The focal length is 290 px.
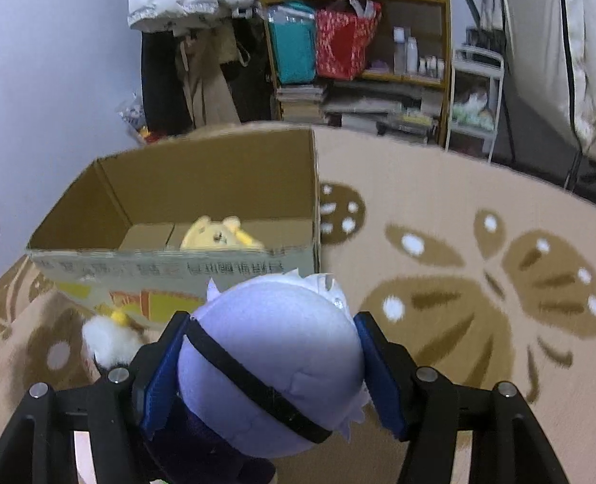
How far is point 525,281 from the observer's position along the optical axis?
0.237 m

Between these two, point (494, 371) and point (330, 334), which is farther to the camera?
point (494, 371)

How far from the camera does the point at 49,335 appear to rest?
0.223 meters

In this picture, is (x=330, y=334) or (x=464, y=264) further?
(x=464, y=264)

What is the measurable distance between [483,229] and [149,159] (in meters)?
0.380

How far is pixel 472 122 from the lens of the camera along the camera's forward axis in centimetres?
83.4

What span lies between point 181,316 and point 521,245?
0.354 m

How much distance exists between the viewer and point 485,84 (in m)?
0.885

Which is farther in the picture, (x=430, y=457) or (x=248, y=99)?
(x=248, y=99)

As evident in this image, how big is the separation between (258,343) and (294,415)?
24 mm

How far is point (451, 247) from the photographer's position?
28.4cm

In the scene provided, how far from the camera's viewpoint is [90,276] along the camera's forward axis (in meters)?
0.179

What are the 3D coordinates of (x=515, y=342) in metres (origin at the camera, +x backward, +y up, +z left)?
(-0.196, -0.087, -0.194)

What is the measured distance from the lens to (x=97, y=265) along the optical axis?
166 mm

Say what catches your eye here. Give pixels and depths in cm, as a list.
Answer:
- pale-headed doll (275, 366): 7.8 cm
- rug (489, 306): 22.6 cm

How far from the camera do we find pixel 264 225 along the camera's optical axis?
317 mm

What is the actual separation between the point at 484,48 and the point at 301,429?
109.3 cm

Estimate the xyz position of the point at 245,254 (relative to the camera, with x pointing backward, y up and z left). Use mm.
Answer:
(-152, -7, 27)
